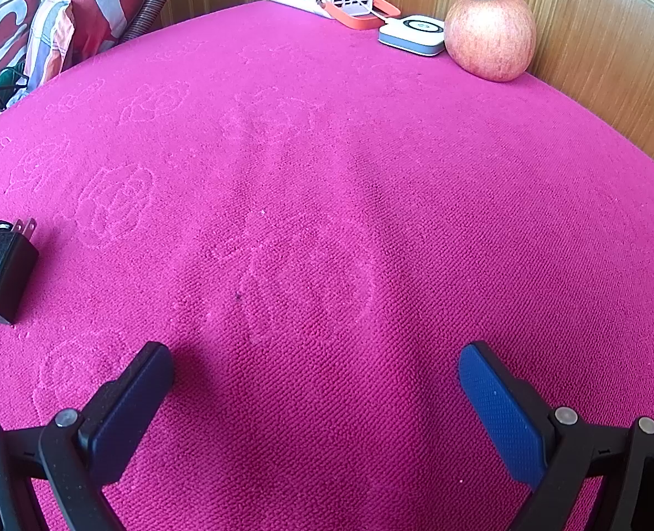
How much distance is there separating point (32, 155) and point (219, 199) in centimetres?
18.1

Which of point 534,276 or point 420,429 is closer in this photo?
point 420,429

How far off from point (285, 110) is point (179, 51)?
0.172 m

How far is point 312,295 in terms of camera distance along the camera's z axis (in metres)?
0.125

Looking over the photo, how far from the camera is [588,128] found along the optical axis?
204 mm

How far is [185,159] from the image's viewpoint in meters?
0.166

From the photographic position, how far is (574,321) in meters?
0.118

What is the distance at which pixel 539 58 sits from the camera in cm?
24.0

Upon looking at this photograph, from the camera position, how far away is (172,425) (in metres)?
0.096

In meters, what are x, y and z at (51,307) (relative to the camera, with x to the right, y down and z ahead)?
(-0.122, 0.021, 0.114)

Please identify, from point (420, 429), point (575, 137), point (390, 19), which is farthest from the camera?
point (390, 19)

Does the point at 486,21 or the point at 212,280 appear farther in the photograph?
the point at 486,21

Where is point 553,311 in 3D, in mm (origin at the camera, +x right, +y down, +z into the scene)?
(96, 21, 121)

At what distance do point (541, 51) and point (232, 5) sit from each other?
1.781ft

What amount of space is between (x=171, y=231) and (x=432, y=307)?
0.114 meters

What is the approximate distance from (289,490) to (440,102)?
0.759 feet

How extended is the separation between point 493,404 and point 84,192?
211 mm

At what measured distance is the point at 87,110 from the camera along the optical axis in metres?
0.204

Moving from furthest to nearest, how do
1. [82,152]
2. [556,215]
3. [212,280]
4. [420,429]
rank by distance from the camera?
1. [82,152]
2. [556,215]
3. [212,280]
4. [420,429]

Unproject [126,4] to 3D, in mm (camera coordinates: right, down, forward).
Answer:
(-242, -312, 265)

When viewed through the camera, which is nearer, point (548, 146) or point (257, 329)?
point (257, 329)

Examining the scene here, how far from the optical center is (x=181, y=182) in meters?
0.156

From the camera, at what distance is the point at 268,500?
85 millimetres
